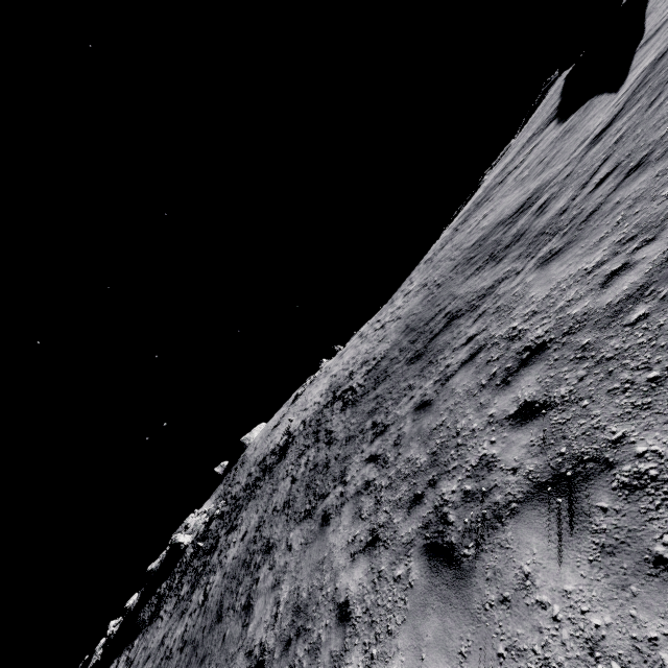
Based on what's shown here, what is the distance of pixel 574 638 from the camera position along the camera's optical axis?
2.07 meters

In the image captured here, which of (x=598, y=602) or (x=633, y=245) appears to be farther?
(x=633, y=245)

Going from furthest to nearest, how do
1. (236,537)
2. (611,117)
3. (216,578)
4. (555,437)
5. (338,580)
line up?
(236,537)
(216,578)
(611,117)
(338,580)
(555,437)

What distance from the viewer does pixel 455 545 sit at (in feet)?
12.1

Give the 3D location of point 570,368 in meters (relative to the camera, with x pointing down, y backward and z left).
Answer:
(0.39, -3.71, -2.63)

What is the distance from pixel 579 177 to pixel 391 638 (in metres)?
10.2

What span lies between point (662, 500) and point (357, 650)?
4.01 metres

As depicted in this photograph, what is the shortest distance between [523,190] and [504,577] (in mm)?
15512

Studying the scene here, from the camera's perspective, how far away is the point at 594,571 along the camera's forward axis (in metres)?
2.21

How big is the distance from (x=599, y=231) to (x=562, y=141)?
1129cm

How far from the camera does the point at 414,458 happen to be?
628cm

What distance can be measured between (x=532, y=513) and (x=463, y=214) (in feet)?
97.8

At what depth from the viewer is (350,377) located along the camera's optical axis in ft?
68.9

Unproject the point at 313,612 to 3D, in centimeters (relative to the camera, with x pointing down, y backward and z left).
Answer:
(511, -614, 37)

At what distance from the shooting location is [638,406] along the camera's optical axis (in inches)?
104

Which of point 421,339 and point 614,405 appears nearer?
point 614,405

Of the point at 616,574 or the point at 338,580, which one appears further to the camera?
the point at 338,580

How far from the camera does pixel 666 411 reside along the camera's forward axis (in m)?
2.42

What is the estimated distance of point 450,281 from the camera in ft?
49.1

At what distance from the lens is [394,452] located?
7.64m

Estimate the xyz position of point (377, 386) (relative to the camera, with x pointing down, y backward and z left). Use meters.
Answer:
(2.21, -13.98, -1.81)

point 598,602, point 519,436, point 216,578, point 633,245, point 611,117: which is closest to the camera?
point 598,602

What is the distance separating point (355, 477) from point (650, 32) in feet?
57.7
